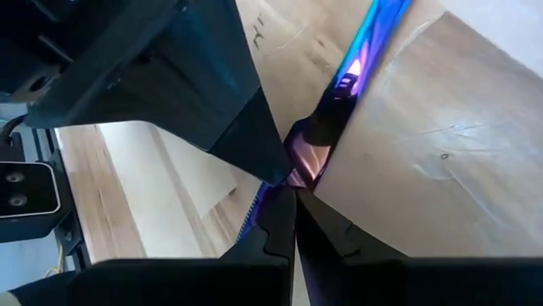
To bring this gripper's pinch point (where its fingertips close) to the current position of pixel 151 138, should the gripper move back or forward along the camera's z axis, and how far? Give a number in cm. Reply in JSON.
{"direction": "forward", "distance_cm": 3.0}

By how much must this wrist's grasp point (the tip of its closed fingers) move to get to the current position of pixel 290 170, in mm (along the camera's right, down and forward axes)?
(-4, -13, -18)

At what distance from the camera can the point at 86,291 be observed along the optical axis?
1.35 inches

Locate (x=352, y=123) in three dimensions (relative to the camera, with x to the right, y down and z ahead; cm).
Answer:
(2.7, -1.0, 9.1)

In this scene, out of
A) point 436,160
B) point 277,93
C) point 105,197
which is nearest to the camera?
point 436,160

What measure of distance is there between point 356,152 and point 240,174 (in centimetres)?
4.6

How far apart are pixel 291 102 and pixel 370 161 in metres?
0.04

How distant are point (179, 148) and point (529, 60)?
126 mm

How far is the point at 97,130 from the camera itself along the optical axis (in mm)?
164

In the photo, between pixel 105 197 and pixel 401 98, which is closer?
pixel 401 98

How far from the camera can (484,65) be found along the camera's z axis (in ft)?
0.24

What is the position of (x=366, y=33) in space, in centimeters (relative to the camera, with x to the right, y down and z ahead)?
(3.2, -4.0, 9.1)

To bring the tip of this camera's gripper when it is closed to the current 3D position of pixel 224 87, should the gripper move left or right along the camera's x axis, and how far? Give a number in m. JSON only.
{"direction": "left", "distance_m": 0.022}

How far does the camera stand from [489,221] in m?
0.07

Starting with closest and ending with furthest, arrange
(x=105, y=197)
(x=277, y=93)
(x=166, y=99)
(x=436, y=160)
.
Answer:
(x=166, y=99) → (x=436, y=160) → (x=277, y=93) → (x=105, y=197)

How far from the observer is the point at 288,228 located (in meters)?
0.07

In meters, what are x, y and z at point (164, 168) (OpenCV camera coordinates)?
(-0.052, 0.007, 0.133)

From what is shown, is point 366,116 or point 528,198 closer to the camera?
point 528,198

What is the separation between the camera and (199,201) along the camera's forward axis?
119 millimetres

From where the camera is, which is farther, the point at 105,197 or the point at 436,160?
the point at 105,197

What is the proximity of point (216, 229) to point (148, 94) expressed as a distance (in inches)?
2.88

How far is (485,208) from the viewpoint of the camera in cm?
7.1

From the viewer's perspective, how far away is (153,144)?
0.453ft

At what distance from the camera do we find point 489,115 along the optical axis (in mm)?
73

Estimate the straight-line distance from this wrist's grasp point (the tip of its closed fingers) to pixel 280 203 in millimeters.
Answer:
23

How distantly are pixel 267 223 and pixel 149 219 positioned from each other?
0.09 metres
